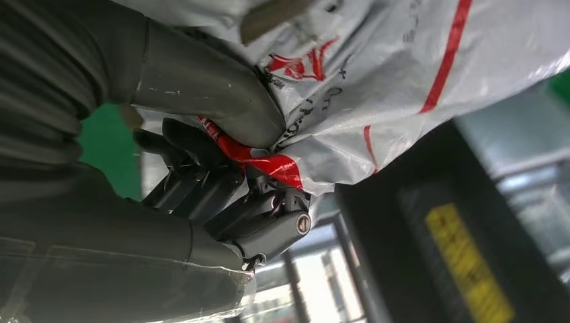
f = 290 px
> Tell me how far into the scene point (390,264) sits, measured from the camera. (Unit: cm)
22.3 cm
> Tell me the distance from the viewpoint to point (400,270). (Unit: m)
0.219 m
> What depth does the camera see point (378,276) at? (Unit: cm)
22.3 cm
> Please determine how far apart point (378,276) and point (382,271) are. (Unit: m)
0.005 m
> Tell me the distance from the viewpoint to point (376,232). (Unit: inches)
9.2 in
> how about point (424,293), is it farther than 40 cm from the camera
no
